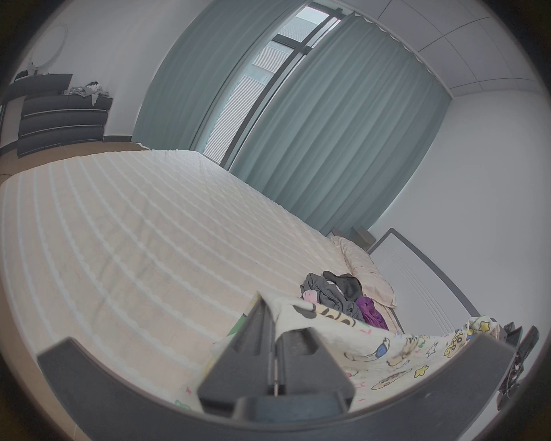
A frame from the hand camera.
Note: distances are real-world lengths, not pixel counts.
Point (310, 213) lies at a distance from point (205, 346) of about 58.6 inches.
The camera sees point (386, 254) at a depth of 44.5 inches.
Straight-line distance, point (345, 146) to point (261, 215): 44.0 inches.
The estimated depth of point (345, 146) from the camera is 50.9 inches.
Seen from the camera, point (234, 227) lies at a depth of 25.0 inches.
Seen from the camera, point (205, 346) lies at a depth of 8.9 inches.
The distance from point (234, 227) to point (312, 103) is 53.8 inches.
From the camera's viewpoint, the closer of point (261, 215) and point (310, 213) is point (261, 215).
